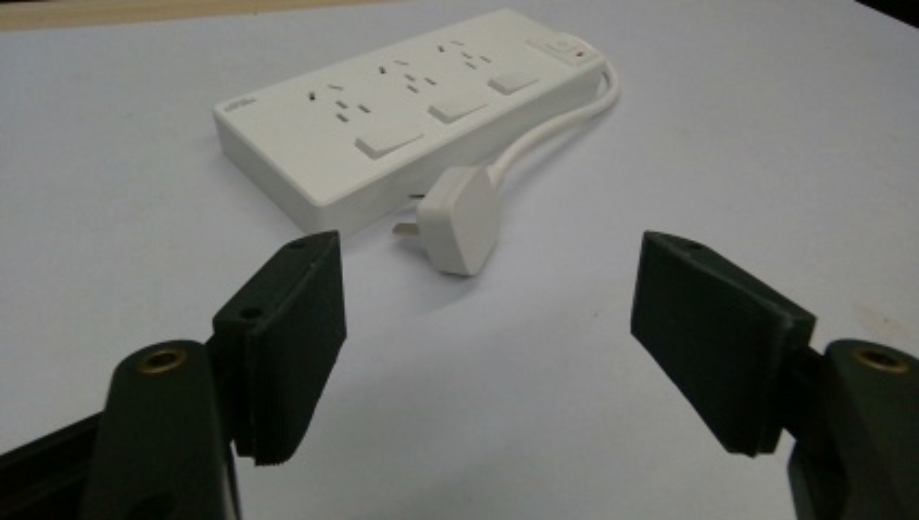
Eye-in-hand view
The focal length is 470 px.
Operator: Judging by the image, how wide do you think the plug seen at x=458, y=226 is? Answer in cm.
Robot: Best guess: 4.2 cm.
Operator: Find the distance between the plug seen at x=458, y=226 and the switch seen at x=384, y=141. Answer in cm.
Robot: Estimated: 5.9 cm.
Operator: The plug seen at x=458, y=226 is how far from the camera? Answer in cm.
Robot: Roughly 17.5 cm.
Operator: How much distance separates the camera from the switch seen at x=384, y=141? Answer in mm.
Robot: It's 206 mm away.
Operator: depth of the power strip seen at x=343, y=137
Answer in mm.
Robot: 209 mm.
